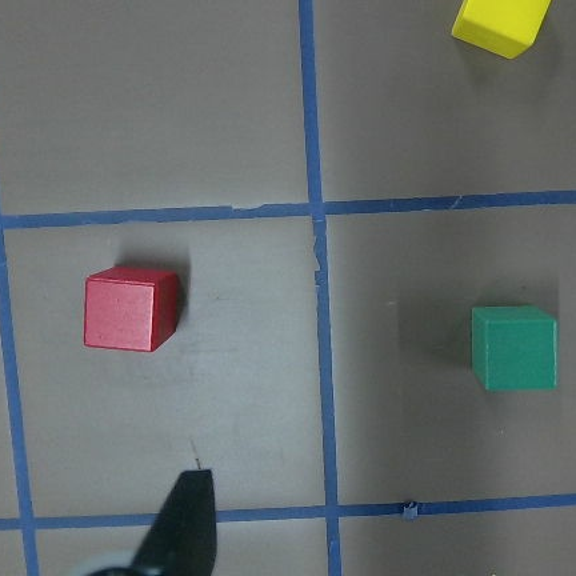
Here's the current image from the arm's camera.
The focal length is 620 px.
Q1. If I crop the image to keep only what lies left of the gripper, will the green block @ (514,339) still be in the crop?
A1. No

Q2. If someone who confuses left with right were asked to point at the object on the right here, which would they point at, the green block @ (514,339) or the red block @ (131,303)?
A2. The red block

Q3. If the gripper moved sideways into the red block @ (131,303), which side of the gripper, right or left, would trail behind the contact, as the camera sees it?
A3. Right

